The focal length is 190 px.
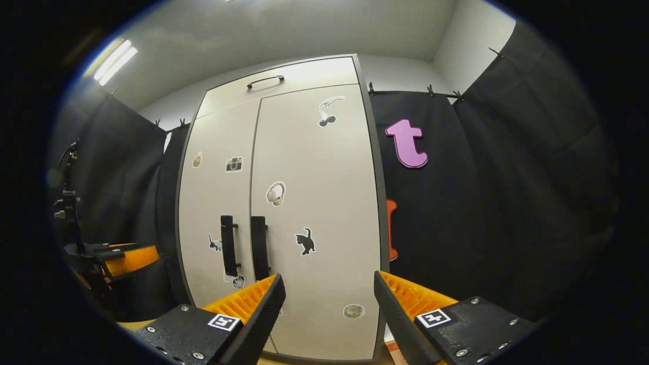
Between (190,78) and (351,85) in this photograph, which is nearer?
(351,85)

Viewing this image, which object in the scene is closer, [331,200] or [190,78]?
[331,200]

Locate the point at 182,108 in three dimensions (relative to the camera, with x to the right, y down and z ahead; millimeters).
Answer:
(-1474, -883, 1381)

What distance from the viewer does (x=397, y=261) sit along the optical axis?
0.649 metres

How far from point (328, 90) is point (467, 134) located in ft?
2.461

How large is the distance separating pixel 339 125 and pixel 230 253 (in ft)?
1.229

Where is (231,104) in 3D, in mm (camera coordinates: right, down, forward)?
(-263, -251, 443)

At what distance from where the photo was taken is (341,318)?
285mm

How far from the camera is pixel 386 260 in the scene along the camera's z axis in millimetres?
303

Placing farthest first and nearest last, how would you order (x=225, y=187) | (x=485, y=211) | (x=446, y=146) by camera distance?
(x=446, y=146) → (x=485, y=211) → (x=225, y=187)

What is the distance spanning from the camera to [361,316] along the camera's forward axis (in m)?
0.280

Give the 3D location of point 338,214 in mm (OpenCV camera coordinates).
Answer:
(24, 64, 329)

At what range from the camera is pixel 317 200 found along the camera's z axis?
0.339 meters

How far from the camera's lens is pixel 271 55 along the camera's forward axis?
4.611 ft

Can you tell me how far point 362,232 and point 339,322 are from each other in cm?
23.2

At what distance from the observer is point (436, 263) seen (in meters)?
0.613

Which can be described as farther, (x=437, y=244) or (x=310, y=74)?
(x=437, y=244)

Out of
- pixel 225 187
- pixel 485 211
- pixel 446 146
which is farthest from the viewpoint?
pixel 446 146

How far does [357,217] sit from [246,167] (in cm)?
25.5

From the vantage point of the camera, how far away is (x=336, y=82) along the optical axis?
40.4cm

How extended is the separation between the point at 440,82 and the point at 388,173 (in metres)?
1.282

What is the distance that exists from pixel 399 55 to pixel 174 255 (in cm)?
244.3

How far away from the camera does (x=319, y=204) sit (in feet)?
1.106
